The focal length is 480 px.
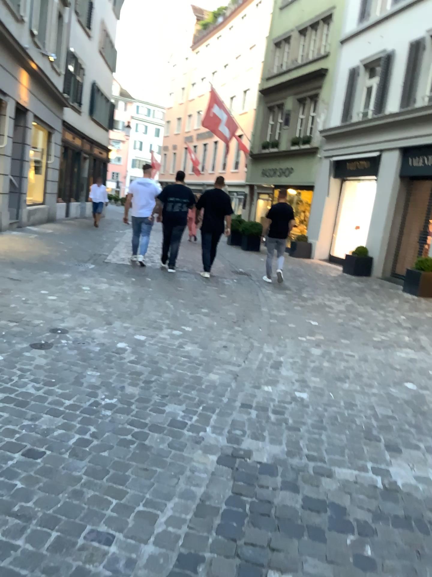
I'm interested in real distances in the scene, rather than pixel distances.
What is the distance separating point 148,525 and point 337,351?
320 cm

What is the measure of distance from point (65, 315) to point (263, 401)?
223 centimetres

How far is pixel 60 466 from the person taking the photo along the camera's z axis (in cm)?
217

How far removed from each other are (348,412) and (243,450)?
3.33 feet

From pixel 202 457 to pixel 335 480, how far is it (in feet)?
2.19

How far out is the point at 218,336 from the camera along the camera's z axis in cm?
479

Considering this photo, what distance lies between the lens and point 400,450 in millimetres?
2773

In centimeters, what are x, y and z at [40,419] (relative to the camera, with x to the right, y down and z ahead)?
(-93, 73, 256)

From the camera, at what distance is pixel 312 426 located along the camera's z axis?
9.78ft

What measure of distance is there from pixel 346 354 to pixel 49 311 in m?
2.90

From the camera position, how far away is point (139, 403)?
2967 millimetres

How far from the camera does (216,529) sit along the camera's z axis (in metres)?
1.93

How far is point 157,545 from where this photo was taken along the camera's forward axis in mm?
1800

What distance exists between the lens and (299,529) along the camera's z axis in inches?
77.6

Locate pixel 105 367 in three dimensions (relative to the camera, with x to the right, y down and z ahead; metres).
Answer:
(-0.78, 0.61, 3.45)

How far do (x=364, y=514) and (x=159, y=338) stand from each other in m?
2.59

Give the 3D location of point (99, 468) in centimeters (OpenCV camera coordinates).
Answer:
(-53, 85, 221)

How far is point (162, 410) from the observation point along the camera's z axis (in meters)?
2.93
